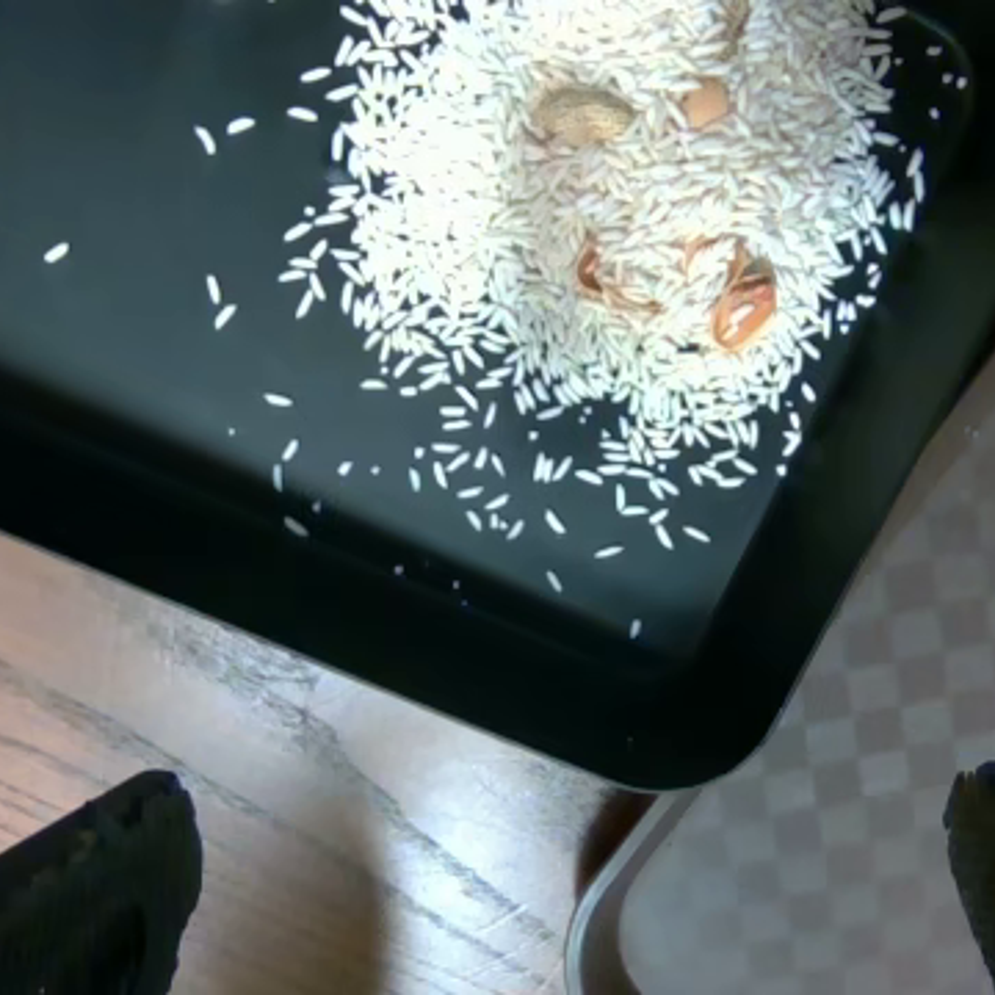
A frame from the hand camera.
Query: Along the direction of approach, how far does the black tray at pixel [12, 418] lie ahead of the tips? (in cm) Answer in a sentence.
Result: I'd say 12.4 cm.
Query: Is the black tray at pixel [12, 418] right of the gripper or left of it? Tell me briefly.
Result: left
